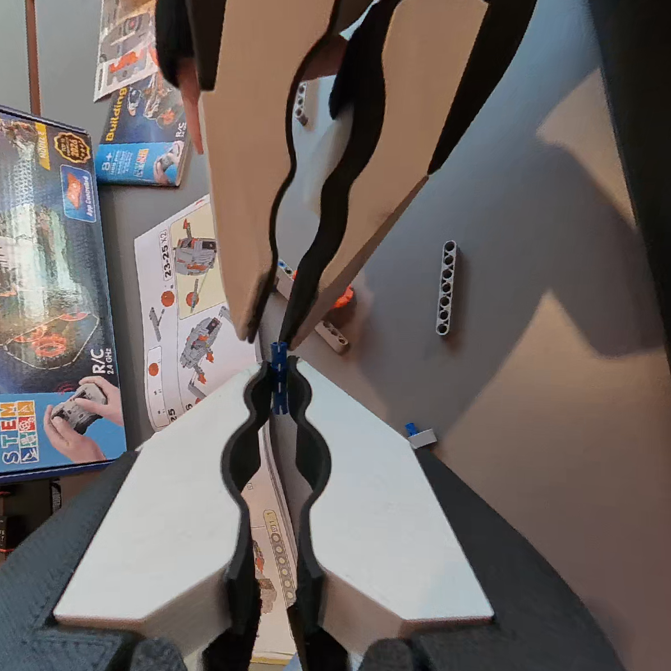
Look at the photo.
### From where this photo was taken, how far away is the surface at (78, 406)?
A: 34 centimeters
B: 59 centimeters
A: 34 centimeters

### Please determine how far apart the surface at (258, 53) and the surface at (247, 148) are. Round it.
2 centimeters

### the depth at the surface at (643, 580)?
A: 90 centimeters
B: 11 centimeters
C: 22 centimeters
D: 44 centimeters
C: 22 centimeters

### which is nearer, the surface at (247, 148) or the surface at (17, 24)
A: the surface at (17, 24)
B: the surface at (247, 148)
B: the surface at (247, 148)

### Report the depth value at the surface at (87, 281).
A: 21 centimeters
B: 39 centimeters
B: 39 centimeters

### Which is nearer to the camera, would you say: the surface at (258, 53) or the surface at (280, 297)?
A: the surface at (280, 297)
B: the surface at (258, 53)
B: the surface at (258, 53)

